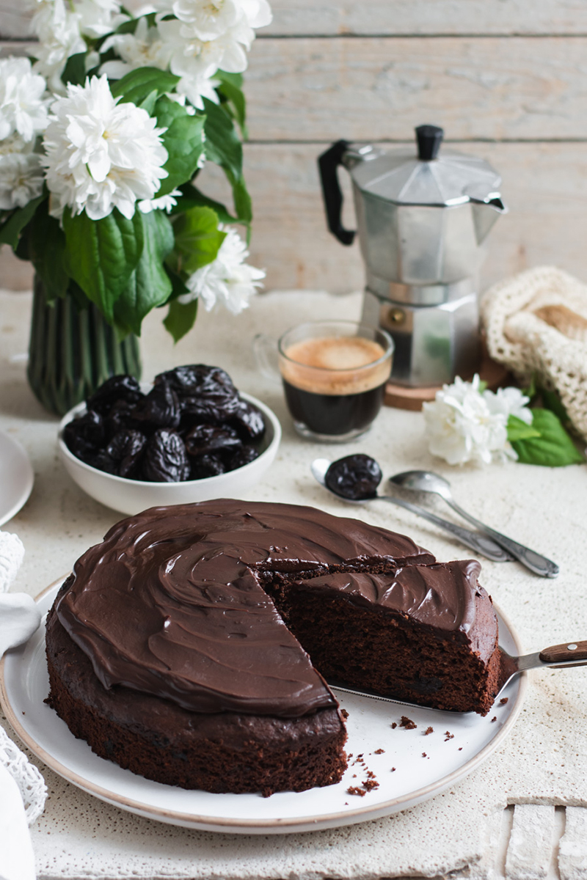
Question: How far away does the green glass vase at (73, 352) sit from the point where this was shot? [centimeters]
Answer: 78.5 cm.

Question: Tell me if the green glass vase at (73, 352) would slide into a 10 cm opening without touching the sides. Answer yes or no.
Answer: Yes.

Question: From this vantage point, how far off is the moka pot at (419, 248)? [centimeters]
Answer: 79.9 cm.

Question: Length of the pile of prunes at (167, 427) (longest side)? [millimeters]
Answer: 113 mm.

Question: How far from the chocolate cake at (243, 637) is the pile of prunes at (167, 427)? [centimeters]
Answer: 17.8 cm.

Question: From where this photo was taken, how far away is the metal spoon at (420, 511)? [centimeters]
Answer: 72.2 cm.

